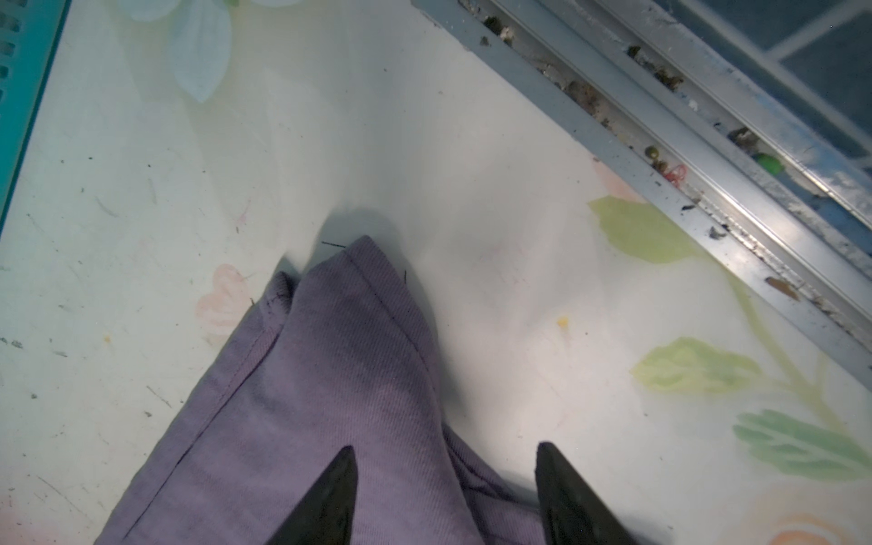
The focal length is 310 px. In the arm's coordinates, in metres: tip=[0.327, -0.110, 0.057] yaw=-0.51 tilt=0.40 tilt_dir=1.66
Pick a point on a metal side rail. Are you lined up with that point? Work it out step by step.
Metal side rail: pixel (577, 86)
Going straight down, the gripper lands at: (463, 385)
Offset right in the picture ≈ 0.046 m
Offset up in the picture ≈ 0.124 m
Picture right, in the arm's axes = (cos(yaw), sin(yaw)) = (cos(-0.51), sin(-0.51)) = (0.873, -0.488)
Picture up, in the arm's axes = (-sin(yaw), cos(yaw)) = (0.488, 0.873)
Move = offset right × picture right + offset up × picture up = 0.046 × (0.873, -0.488) + 0.124 × (0.488, 0.873) = (0.101, 0.086) m
Goal = tip + move = (0.327, -0.110) + (0.101, 0.086) = (0.428, -0.024) m
Distance to move = √(0.101² + 0.086²) = 0.133 m
Lined up (within 0.02 m)? 0.133 ≥ 0.02, so no
